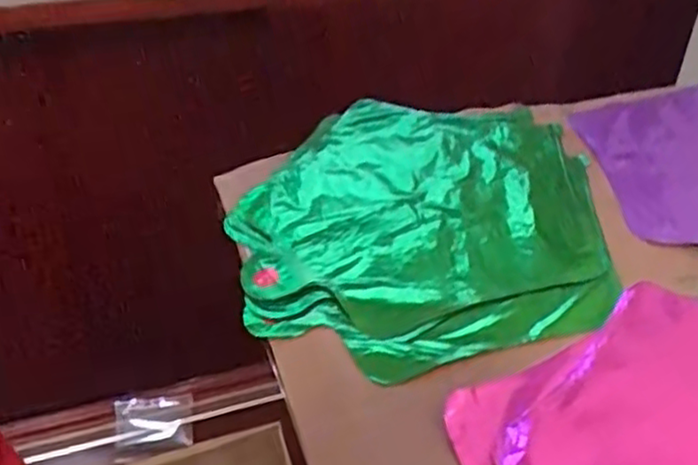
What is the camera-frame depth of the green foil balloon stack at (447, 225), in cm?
48.3
